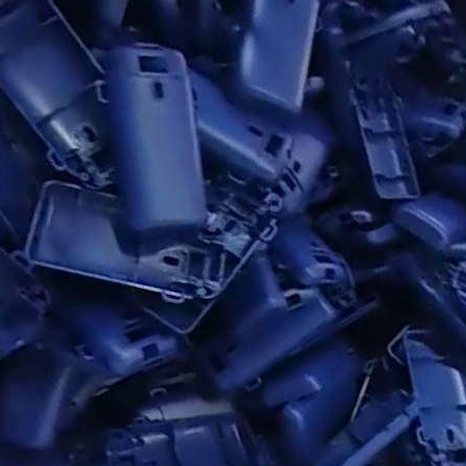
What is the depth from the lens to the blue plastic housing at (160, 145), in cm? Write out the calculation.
Opposite edges: (137, 43), (163, 244)
True span parallel to the image plane ≈ 10.5 cm
Span in the image = sqrt((163 - 137)^2 + (244 - 43)^2) = 203 px
Focal length ≈ 580 px
Distance = focal length * true span / span in the image = 580 * 10.5 / 203 = 30.0 cm
